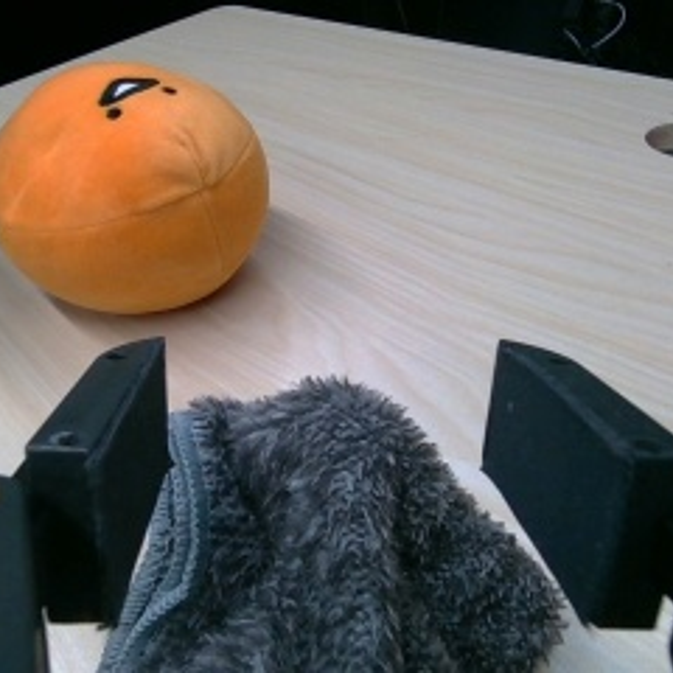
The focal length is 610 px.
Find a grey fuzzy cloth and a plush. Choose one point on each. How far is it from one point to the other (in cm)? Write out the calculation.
Grey fuzzy cloth: at (371, 534), depth ≈ 11.1 cm
Plush: at (119, 175), depth ≈ 23.4 cm
Difference in the image plane ≈ 12.4 cm
Depth difference = 23.4 - 11.1 = 12.3 cm
Distance = √(difference in the image plane² + depth difference²) = √(12.4² + 12.3²) = 17.5 cm
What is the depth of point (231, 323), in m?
0.281
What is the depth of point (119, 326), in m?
0.291
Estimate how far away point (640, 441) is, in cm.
7.2
